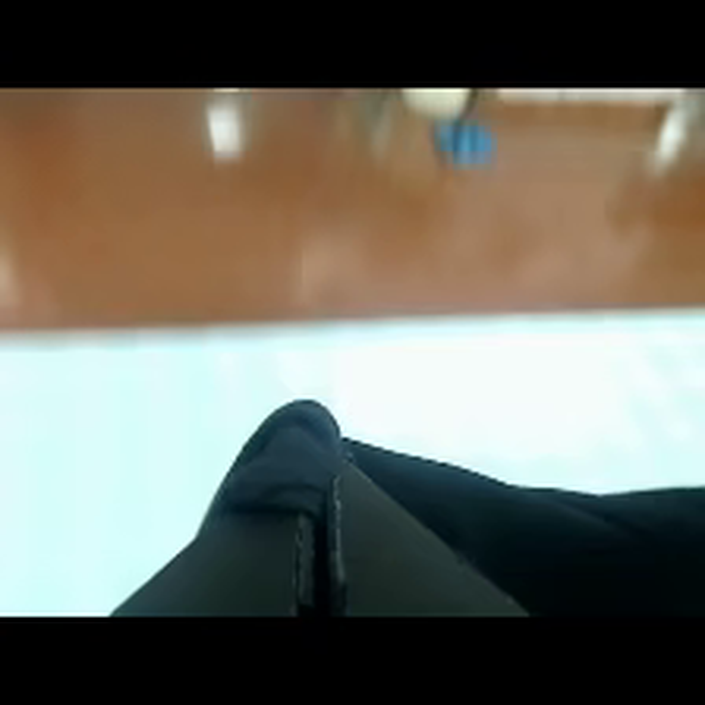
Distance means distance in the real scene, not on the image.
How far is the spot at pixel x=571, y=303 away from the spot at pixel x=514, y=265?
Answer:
Roughly 9.3 cm.
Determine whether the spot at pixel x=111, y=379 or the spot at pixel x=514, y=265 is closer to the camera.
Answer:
It's the spot at pixel x=111, y=379.
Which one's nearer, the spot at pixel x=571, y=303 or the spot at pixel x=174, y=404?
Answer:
I'd say the spot at pixel x=174, y=404.
